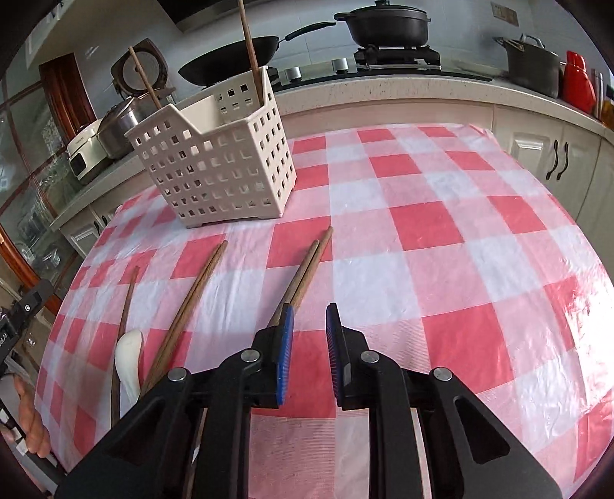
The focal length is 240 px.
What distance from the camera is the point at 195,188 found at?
223 mm

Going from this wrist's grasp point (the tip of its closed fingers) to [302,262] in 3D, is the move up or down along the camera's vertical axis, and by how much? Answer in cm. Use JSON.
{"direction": "up", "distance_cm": 3.0}

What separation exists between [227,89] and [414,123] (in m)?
0.33

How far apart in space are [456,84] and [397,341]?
1.434ft

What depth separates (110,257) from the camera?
0.30m

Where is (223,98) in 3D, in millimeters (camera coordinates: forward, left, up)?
(212, 96, 174)

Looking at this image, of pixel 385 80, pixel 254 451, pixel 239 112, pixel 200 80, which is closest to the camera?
pixel 254 451

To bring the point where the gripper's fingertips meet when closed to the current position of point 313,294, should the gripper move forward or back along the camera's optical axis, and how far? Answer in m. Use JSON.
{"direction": "forward", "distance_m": 0.039}

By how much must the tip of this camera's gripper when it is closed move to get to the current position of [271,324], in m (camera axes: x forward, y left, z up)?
(0.027, 0.027, -0.012)

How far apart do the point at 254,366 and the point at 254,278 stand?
0.12m

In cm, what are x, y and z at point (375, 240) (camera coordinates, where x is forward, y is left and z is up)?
(18.9, -5.5, 1.1)

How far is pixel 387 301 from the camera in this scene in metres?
0.15

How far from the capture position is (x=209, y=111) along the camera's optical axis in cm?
20.7

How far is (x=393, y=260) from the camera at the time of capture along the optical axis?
171 millimetres

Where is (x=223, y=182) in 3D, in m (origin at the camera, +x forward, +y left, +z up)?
(0.212, 0.082, 0.069)

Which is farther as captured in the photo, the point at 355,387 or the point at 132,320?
the point at 132,320

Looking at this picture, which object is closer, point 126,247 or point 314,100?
point 126,247

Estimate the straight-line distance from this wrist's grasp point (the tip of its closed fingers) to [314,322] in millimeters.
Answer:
25

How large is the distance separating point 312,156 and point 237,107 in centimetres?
13.8

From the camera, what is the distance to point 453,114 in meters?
0.33

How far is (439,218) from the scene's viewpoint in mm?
189

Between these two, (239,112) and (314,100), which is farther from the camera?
(314,100)

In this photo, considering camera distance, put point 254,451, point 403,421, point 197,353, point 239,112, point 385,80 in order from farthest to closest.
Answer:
point 385,80 → point 239,112 → point 197,353 → point 254,451 → point 403,421

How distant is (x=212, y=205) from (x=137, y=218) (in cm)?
25.5

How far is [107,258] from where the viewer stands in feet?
0.98

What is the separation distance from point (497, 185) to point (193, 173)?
33.3 cm

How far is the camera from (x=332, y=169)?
287mm
